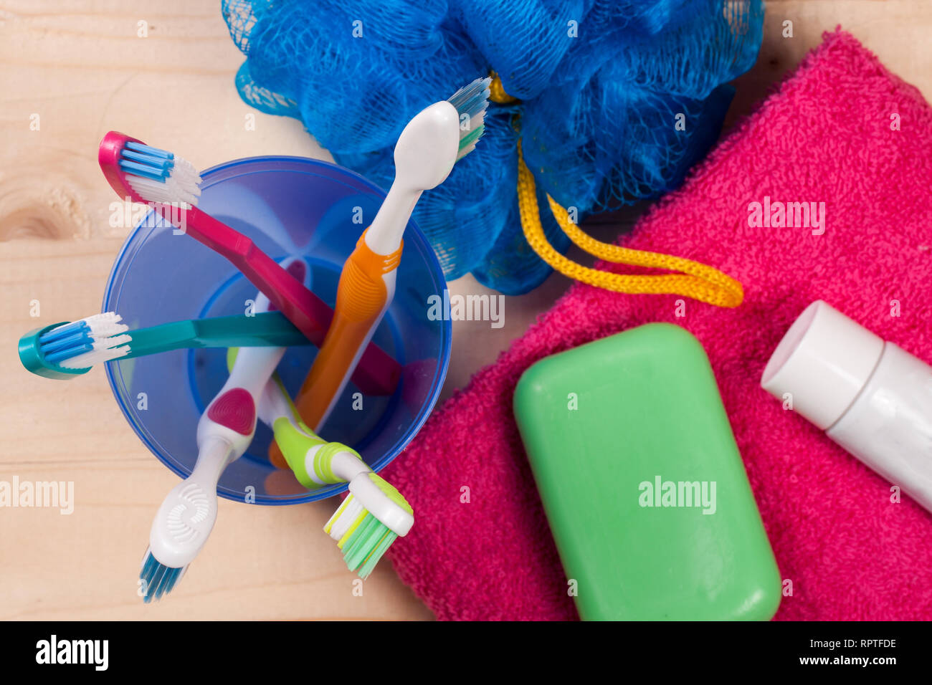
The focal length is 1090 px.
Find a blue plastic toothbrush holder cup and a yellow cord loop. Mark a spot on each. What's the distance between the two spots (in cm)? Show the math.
Blue plastic toothbrush holder cup: at (218, 288), depth ≈ 30.1 cm
Yellow cord loop: at (636, 284), depth ≈ 30.4 cm
Difference across the image ≈ 11.5 cm
Depth difference = 30.4 - 30.1 = 0.3 cm
Distance = √(difference across the image² + depth difference²) = √(11.5² + 0.3²) = 11.5 cm
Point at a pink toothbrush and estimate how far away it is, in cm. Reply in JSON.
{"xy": [224, 239], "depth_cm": 24.8}
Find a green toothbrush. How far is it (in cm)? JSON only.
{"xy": [140, 342], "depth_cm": 24.0}
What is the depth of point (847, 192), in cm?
30.7
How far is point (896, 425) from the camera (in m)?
0.291
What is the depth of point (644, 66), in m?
0.275
